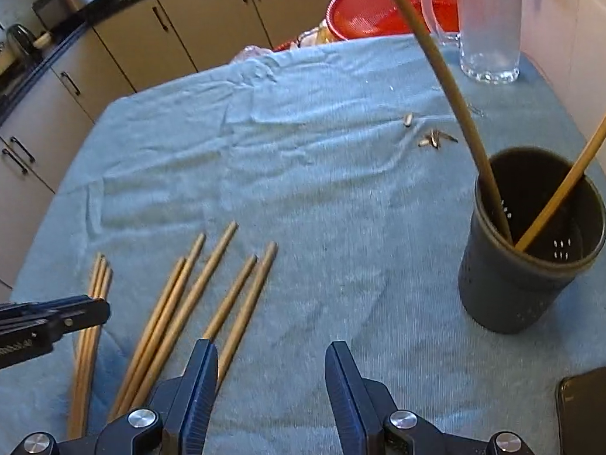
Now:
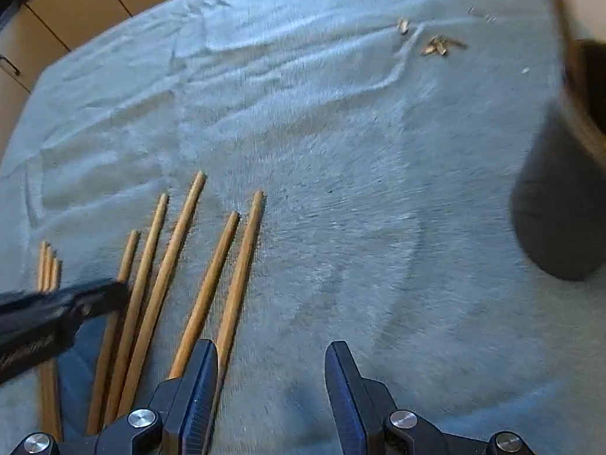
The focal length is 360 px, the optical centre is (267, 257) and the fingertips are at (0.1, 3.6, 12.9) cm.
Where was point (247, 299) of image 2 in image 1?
[253, 318]
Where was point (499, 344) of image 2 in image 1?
[432, 374]
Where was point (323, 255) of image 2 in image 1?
[312, 294]
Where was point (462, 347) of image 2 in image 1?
[402, 372]
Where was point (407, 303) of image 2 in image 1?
[366, 335]
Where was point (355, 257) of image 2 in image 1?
[334, 298]
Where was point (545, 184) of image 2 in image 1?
[474, 260]
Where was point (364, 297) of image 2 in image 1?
[335, 327]
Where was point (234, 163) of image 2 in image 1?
[259, 219]
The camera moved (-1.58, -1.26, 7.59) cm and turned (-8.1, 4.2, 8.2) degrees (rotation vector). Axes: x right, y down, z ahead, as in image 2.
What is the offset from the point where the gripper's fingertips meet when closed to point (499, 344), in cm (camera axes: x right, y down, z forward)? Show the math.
Same point in image 1: (432, 374)
Lens distortion: too large to triangulate
Depth by eye ~ 14.9 cm
Right of the camera ~ 11.6 cm
Down from the camera ~ 4.3 cm
From the fingertips = (right, down, depth) - fingertips = (11.6, 4.3, 14.9) - (0.1, 3.6, 12.9) = (11.5, 0.7, 2.0) cm
Would the fingertips close on that exact spot? no
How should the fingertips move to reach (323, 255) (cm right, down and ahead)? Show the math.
Same point in image 1: (312, 294)
Lens distortion: small
Corrected for the turn = (312, 294) rotated by (8.1, -4.2, -8.2) degrees = (286, 238)
Parallax in x = 286 - 323 = -37 px
Pixels from centre = 286 - 267 = 19 px
Depth = (focal length * move right - pixels from centre * move ahead) / parallax = (360 * (-1.58) - 19 * 7.59) / (-37) = (-568.8 - 144.21) / (-37) = -713.01 / (-37) = 19.3 cm
Right of the camera = (x - centre x) * depth / focal length = (323 - 267) * 19.3 / 360 = 3.0 cm
Down from the camera = (y - centre y) * depth / focal length = (255 - 257) * 19.3 / 360 = -0.1 cm
From the fingertips = (right, down, depth) - fingertips = (3.0, -0.1, 19.3) - (0.1, 3.6, 12.9) = (2.9, -3.7, 6.4) cm
Would the fingertips close on that exact spot? no
